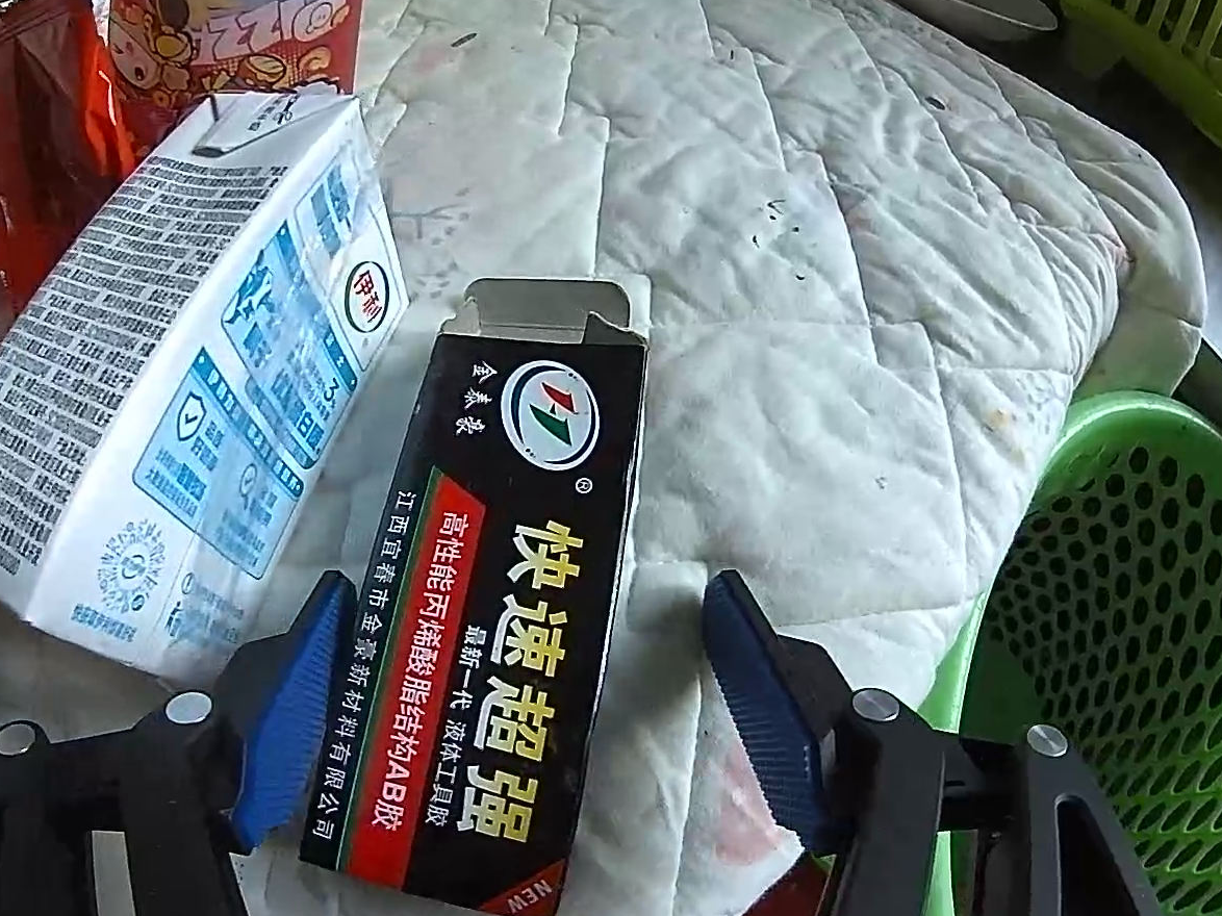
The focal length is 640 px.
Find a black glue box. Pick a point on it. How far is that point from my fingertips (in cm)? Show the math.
Where the fingertips would meet: at (531, 596), depth ≈ 12.9 cm
Black glue box: at (497, 595), depth ≈ 10.3 cm
Forward = object depth − fingertip depth = 10.3 − 12.9 = -2.6 cm
Right of the fingertips ≈ -0.6 cm
Down from the fingertips ≈ -0.7 cm
Straight-line distance = √(forward² + right² + down²) = √((-2.6)² + (-0.6)² + (-0.7)²) = 2.8 cm
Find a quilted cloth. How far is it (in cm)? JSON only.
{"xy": [788, 231], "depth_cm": 16.8}
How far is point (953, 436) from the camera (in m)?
0.133
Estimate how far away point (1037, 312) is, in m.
0.147
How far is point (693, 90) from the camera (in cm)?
20.9
